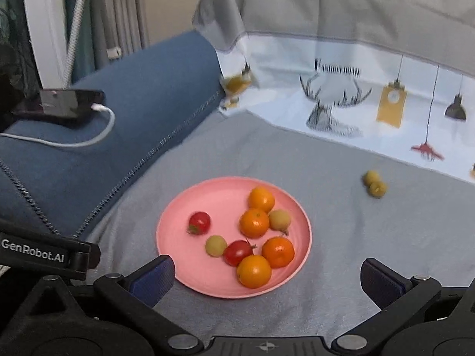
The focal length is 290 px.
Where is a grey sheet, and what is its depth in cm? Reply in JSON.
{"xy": [429, 222], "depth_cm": 40.3}
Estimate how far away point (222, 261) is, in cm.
34.2
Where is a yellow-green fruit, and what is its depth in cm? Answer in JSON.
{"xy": [216, 245], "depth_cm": 34.1}
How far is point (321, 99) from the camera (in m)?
0.65
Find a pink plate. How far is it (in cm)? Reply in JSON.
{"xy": [223, 196], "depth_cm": 41.9}
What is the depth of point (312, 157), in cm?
51.7
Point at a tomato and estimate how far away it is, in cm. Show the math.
Location: (237, 250)
Endpoints: (225, 261), (249, 243)
Apparent size = √((249 - 225)² + (261 - 243)²) = 30 px
Actual size ≈ 3.6 cm
Depth = focal length × actual size / apparent size = 290 × 3.6 / 30 = 34.8 cm
